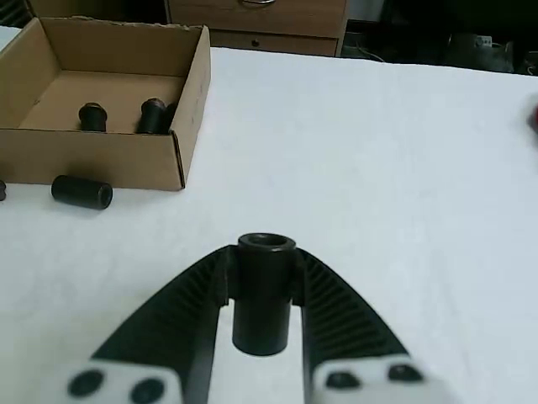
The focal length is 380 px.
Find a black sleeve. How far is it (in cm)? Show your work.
Location: (263, 303)
Edge pixels: (267, 233), (267, 355)
Size in the image = 355 - 233 = 122 px
Physical size ≈ 4.1 cm
Distance = focal length * physical size / size in the image = 380 * 4.1 / 122 = 12.8 cm
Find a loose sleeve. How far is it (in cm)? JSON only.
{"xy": [82, 193], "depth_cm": 24.9}
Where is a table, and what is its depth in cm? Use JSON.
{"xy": [378, 152], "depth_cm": 31.5}
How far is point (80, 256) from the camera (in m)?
0.233
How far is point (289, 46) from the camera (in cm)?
113.7
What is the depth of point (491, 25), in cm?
133.0
